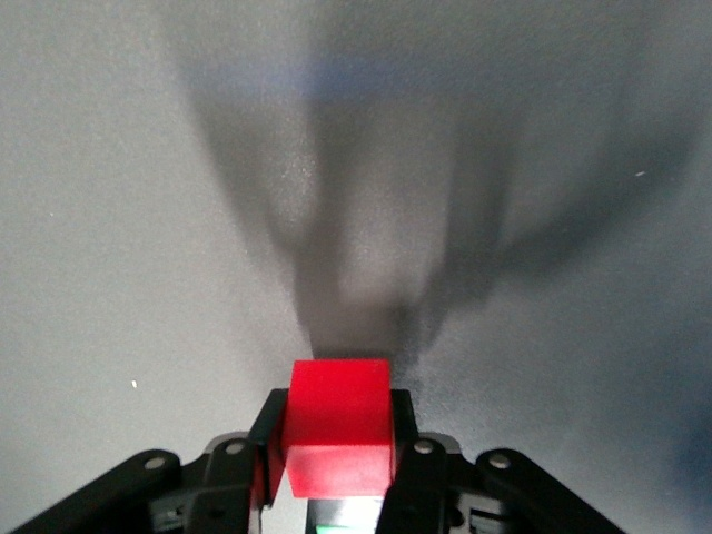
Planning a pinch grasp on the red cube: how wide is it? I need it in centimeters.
Around 3.4 cm across.

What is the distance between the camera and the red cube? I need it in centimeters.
Somewhere near 13.2 cm.

